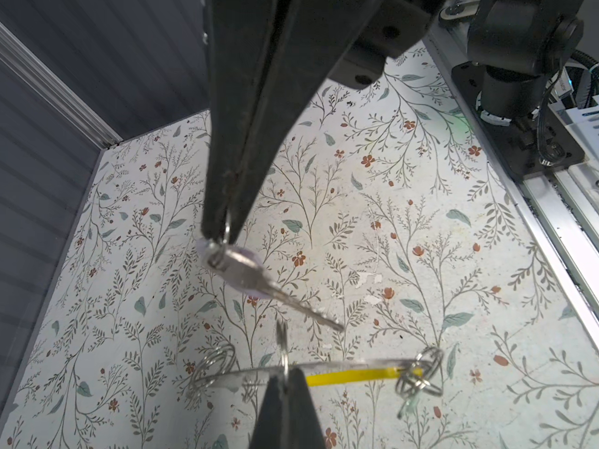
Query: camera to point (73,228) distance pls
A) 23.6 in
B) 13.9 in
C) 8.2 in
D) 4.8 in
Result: A) 23.6 in
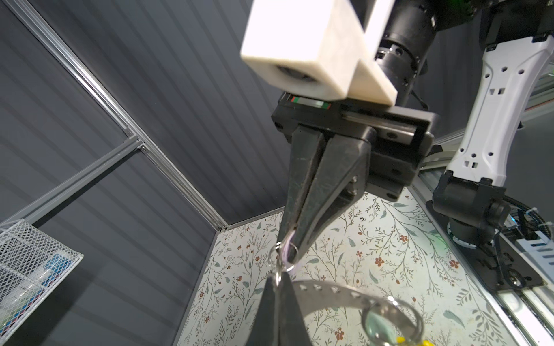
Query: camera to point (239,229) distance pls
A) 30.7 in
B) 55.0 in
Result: A) 30.7 in
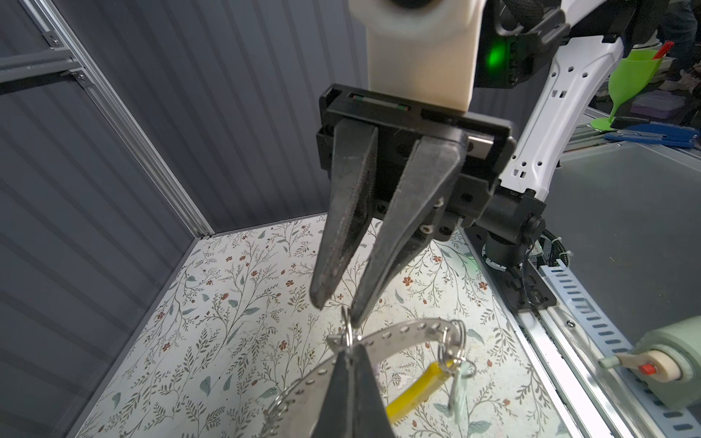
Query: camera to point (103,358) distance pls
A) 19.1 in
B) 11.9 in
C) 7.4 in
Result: A) 19.1 in
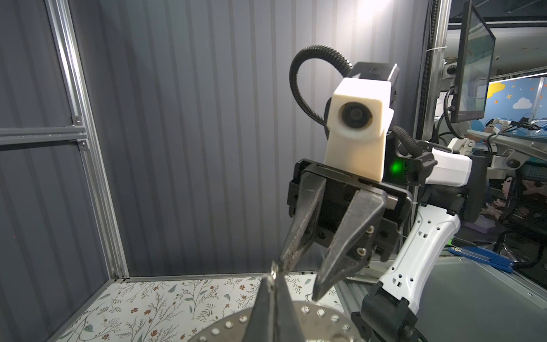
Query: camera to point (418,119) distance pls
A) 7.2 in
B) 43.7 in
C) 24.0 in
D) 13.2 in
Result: C) 24.0 in
